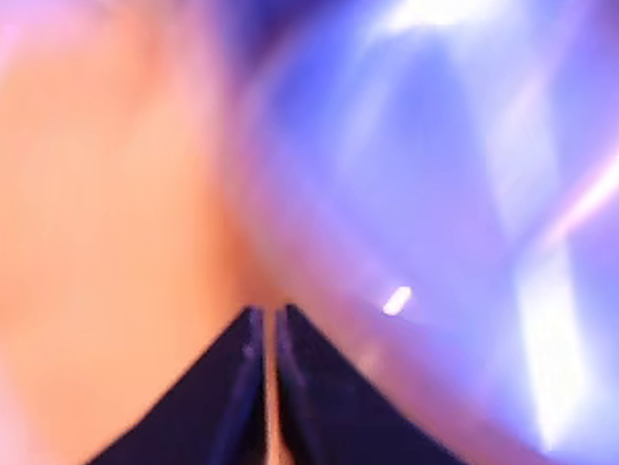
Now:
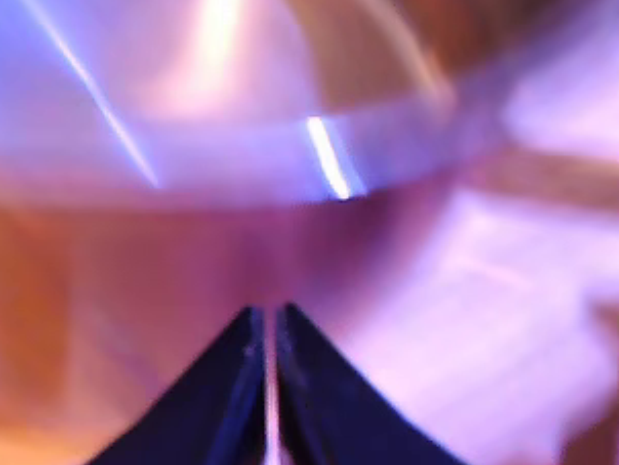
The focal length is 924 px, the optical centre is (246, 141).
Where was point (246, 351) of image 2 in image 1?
on the gripper
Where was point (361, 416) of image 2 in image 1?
on the gripper
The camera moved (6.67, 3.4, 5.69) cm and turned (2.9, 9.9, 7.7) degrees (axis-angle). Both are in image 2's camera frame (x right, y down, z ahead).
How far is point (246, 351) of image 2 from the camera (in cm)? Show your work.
In image 1: it moves with the camera, so can't triangulate
Depth by eye ≈ 11.4 cm
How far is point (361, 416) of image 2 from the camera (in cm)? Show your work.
In image 1: it moves with the camera, so can't triangulate
Depth by eye ≈ 9.7 cm
